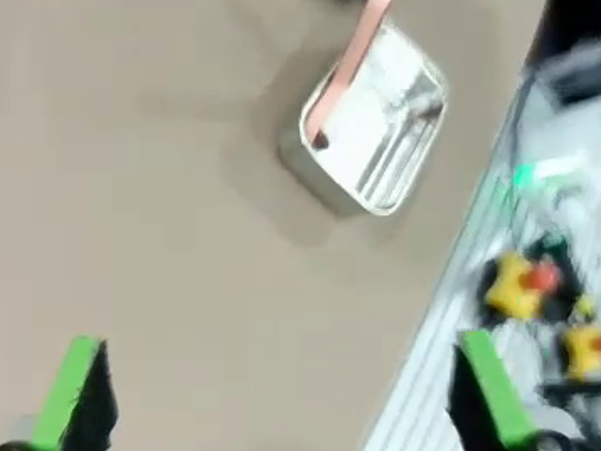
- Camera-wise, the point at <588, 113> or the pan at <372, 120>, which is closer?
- the pan at <372, 120>
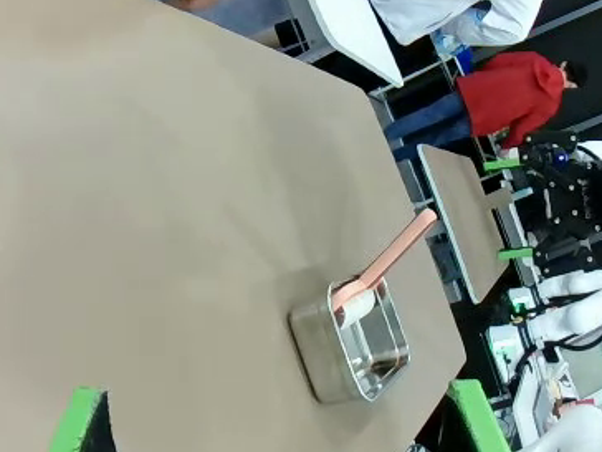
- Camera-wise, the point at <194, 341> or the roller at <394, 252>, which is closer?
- the point at <194, 341>
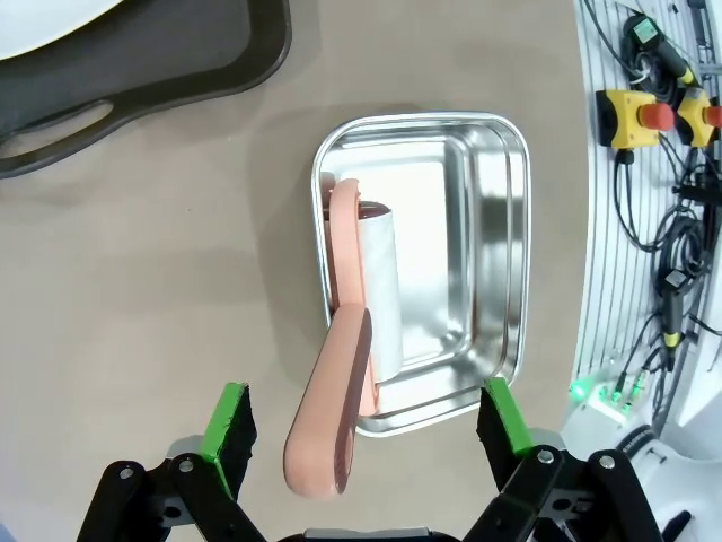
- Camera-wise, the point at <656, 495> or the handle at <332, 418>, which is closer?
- the handle at <332, 418>
